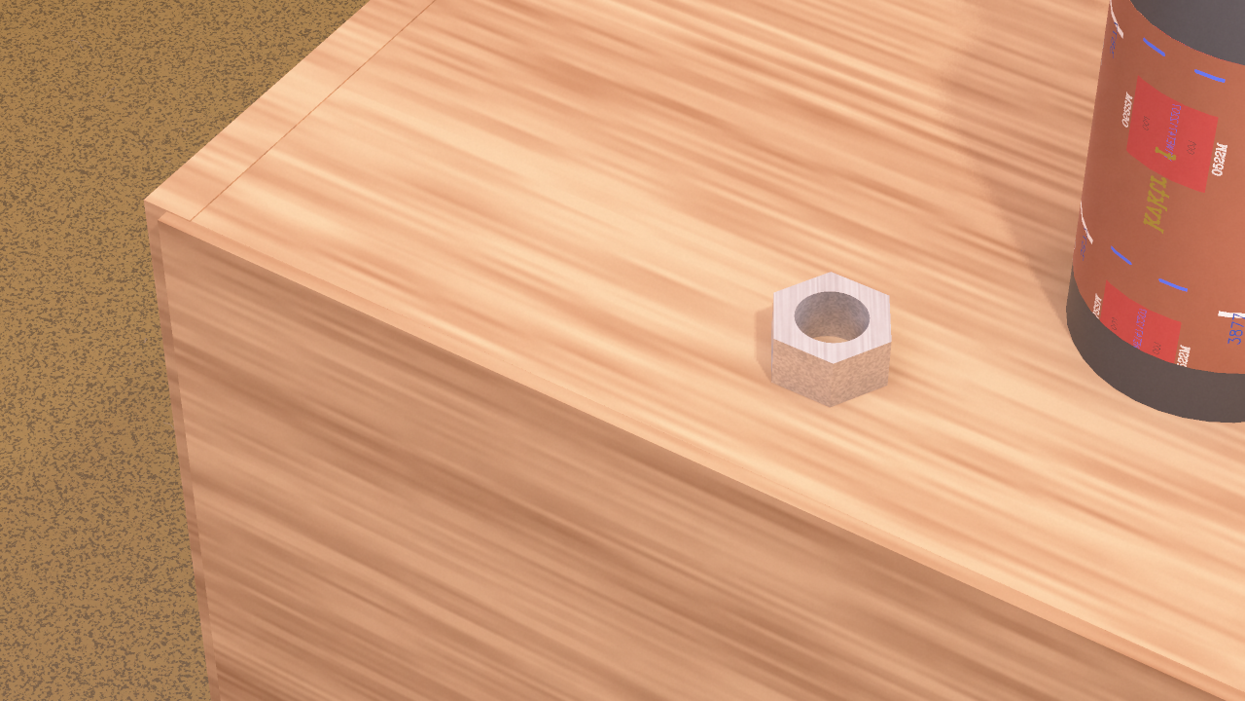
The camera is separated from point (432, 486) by 72 centimetres.
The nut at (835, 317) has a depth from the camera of 69 centimetres.
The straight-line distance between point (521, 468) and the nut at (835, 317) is 8 centimetres.
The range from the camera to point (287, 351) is 72 centimetres.
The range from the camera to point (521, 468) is 70 centimetres.
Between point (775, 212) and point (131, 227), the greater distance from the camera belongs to point (131, 227).
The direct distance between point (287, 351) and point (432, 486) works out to 5 centimetres.
